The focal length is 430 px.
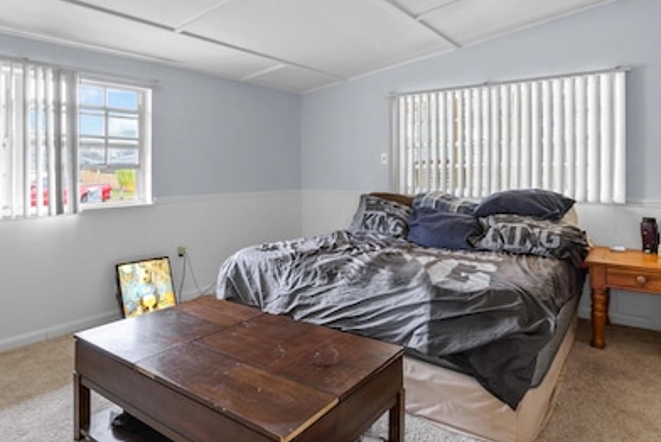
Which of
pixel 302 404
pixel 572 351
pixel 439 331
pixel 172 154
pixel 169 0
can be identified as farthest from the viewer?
pixel 172 154

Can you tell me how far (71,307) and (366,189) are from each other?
2.92 meters

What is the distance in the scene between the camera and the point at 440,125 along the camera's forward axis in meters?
4.08

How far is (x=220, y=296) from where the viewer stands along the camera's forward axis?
2.93 m

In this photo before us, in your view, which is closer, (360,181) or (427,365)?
(427,365)

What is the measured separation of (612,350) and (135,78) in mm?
4070

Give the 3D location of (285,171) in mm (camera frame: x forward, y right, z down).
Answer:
(5011, -537, -612)

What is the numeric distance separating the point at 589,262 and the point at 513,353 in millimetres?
1416

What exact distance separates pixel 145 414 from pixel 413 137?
11.2ft

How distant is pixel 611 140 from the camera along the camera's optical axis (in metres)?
3.33

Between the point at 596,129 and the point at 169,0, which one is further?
the point at 596,129

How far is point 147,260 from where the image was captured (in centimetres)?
367

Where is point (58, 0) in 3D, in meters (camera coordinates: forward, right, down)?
(2.29, -1.58, -1.28)

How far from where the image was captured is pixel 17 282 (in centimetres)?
296

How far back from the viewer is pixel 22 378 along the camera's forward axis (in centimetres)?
259

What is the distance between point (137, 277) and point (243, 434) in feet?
8.45

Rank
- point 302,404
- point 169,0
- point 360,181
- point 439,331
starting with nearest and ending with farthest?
point 302,404 < point 439,331 < point 169,0 < point 360,181

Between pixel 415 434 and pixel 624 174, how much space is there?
256cm

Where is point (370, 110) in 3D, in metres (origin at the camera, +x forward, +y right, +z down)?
(4.54, 0.42, -1.21)

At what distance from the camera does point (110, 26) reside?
2.73 metres

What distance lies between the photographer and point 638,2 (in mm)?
3142

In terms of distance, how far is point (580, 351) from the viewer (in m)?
3.03
